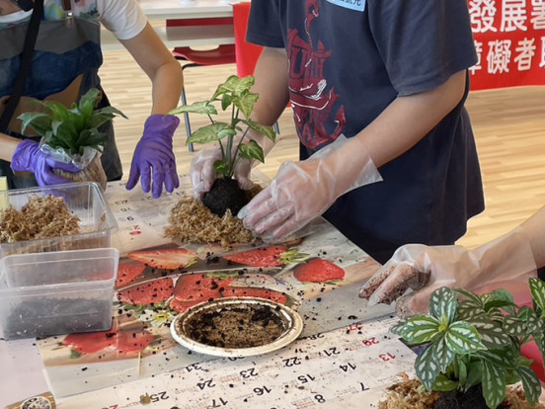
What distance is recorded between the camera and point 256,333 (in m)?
1.21

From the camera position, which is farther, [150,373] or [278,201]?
[278,201]

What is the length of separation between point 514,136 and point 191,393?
3.78m

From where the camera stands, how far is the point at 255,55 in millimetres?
3767

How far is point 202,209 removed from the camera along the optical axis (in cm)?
161

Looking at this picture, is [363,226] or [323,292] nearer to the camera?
[323,292]

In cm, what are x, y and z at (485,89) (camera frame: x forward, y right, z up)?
(469, 123, 66)

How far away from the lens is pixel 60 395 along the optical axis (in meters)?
1.10

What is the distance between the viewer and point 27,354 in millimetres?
1207

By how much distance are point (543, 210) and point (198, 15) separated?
322 centimetres

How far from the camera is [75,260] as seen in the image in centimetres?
125

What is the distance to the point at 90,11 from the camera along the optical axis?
1908 mm

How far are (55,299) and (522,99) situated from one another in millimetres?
4622

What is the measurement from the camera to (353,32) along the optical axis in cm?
158

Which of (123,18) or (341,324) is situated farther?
(123,18)

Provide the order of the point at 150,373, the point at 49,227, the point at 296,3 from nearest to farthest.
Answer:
1. the point at 150,373
2. the point at 49,227
3. the point at 296,3

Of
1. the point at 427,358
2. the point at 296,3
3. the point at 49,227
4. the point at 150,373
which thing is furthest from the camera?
the point at 296,3

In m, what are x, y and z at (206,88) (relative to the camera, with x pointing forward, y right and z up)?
(5.64, -0.44, 0.79)

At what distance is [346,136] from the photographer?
5.49 ft

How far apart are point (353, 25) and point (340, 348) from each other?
68 centimetres

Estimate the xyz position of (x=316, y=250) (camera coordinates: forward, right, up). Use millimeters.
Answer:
(1504, 81, -81)

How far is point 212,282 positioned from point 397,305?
32 cm

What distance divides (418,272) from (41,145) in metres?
0.84
